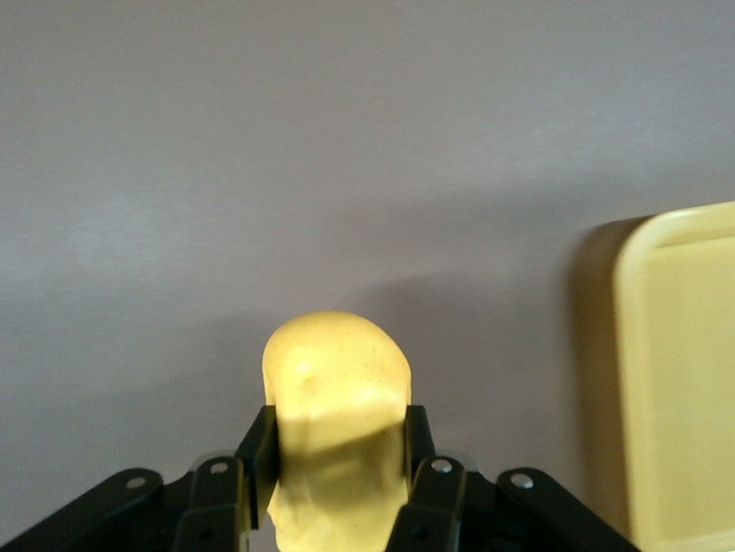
* **the spot at pixel (303,296) depth from viewpoint:** 10.0 inches
* **nearer of the potato at pixel (335,404) and the spot at pixel (581,480):** The potato at pixel (335,404)
* **farther from viewpoint the spot at pixel (60,524) vs the spot at pixel (315,120):** The spot at pixel (315,120)
* **the spot at pixel (326,193) observed depth:** 9.8 inches
* **Euclidean the potato at pixel (335,404)–the spot at pixel (211,46):** 8.0 inches
* **estimated 3D distance, the spot at pixel (315,120) to the spot at pixel (581,480):** 10.6 inches
* **estimated depth of the spot at pixel (323,144):** 9.7 inches
